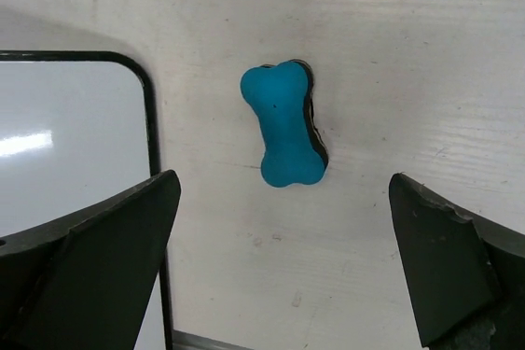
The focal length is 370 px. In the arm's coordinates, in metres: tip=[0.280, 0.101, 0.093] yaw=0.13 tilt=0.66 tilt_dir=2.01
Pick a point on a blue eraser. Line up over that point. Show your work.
Blue eraser: at (284, 124)
Going straight down, the gripper lands at: (314, 138)
Error right in the image ≈ -0.016 m
Error up in the image ≈ 0.009 m
Image right, in the arm's axes = (cos(yaw), sin(yaw)) = (cos(0.13), sin(0.13)) = (0.992, 0.130)
Image up, in the arm's axes = (-sin(yaw), cos(yaw)) = (-0.130, 0.992)
Move = error right × image right + error up × image up = -0.016 × (0.992, 0.130) + 0.009 × (-0.130, 0.992) = (-0.017, 0.007) m
Target = tip + move = (0.280, 0.101) + (-0.017, 0.007) = (0.263, 0.108) m
Length of the move = √((-0.017)² + 0.007²) = 0.018 m
Lined up to begin with (within 0.02 m)? 0.018 < 0.02, so yes
